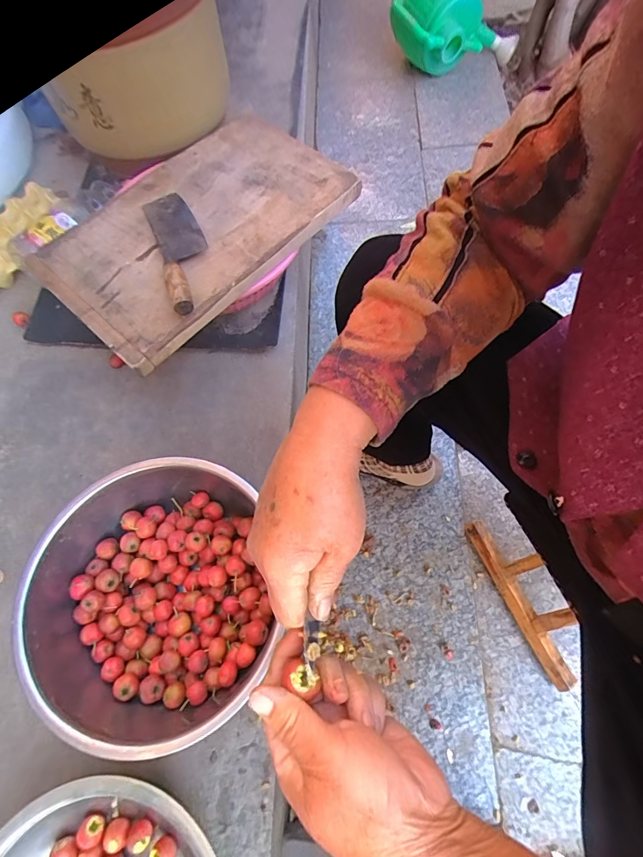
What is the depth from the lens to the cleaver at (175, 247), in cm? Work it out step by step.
Edges: (157, 198), (191, 312)
Actual size across the view: about 16.2 cm
Apparent size = sqrt((191 - 157)^2 + (312 - 198)^2) = 119 px
Focal length: about 400 px
Distance = focal length * actual size / apparent size = 400 * 16.2 / 119 = 54.5 cm
